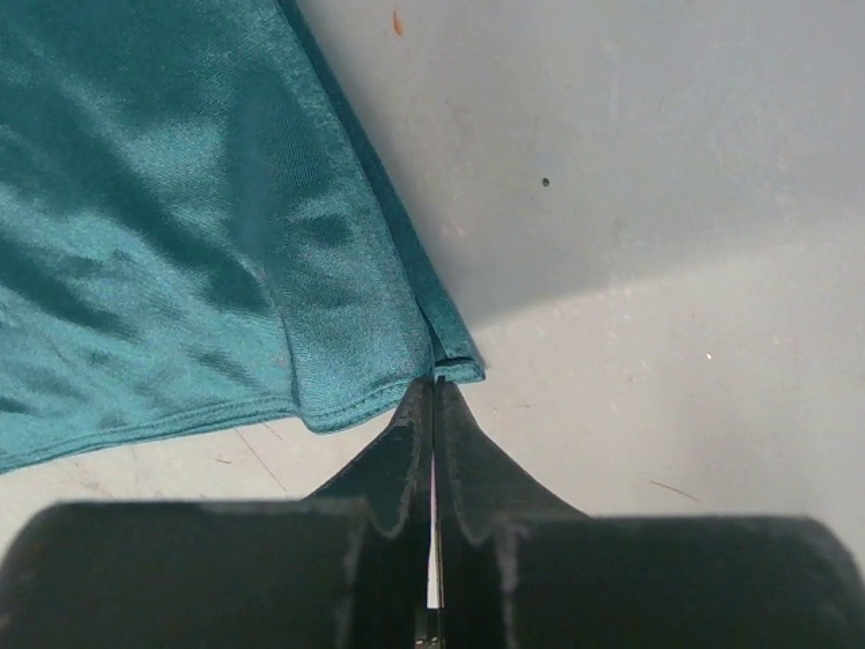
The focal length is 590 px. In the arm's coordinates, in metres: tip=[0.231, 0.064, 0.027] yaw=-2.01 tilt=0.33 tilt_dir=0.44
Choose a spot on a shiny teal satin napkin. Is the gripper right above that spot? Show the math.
Shiny teal satin napkin: at (146, 269)
Where the gripper would land: (448, 351)
Gap right in the picture ≈ -0.093 m
Gap up in the picture ≈ 0.010 m
Picture right, in the arm's axes = (cos(yaw), sin(yaw)) = (cos(-2.01), sin(-2.01)) = (-0.425, -0.905)
Picture up, in the arm's axes = (-sin(yaw), cos(yaw)) = (0.905, -0.425)
Move = gap right × picture right + gap up × picture up = -0.093 × (-0.425, -0.905) + 0.010 × (0.905, -0.425) = (0.049, 0.080) m
Target = tip + move = (0.231, 0.064) + (0.049, 0.080) = (0.280, 0.144) m
Length of the move = √(0.049² + 0.080²) = 0.094 m
Lined up (within 0.02 m)? 0.094 ≥ 0.02, so no
